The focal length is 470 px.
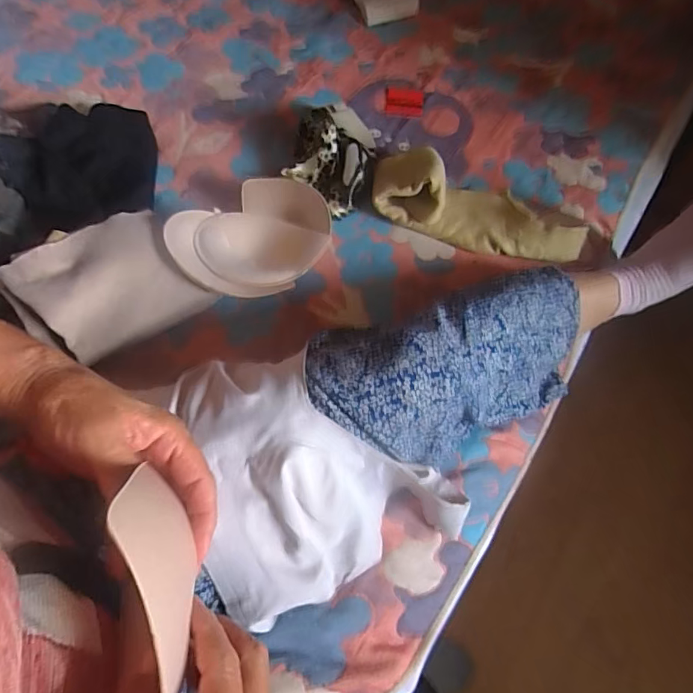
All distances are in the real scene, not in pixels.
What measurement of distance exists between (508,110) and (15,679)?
0.896m

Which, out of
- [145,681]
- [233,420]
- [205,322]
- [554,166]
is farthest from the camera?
[554,166]

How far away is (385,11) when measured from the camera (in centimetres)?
91.6

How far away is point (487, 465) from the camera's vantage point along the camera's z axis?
495 mm

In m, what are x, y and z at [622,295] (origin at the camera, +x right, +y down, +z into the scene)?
(0.340, -0.063, 0.580)

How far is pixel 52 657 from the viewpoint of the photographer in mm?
253

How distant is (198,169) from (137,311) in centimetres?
29.0

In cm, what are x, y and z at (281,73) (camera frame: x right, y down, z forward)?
(-11.2, -47.1, 81.1)

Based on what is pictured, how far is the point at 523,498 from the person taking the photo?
0.957 metres

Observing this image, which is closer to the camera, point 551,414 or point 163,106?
point 551,414

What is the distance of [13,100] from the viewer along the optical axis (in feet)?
2.387

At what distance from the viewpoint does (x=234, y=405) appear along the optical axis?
1.255ft

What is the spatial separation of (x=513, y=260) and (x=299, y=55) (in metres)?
0.549

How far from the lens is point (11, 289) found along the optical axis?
459 millimetres

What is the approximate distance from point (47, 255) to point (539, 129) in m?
0.726

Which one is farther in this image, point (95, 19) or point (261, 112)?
point (95, 19)

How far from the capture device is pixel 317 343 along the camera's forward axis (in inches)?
17.71

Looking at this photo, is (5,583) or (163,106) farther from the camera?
(163,106)

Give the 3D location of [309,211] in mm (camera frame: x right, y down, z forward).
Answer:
(-47, -173, 602)

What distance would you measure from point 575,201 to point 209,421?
60.4cm

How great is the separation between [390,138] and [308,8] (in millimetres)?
403

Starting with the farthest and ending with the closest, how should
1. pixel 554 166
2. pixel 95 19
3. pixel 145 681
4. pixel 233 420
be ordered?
pixel 95 19
pixel 554 166
pixel 233 420
pixel 145 681

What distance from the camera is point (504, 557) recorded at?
954 millimetres
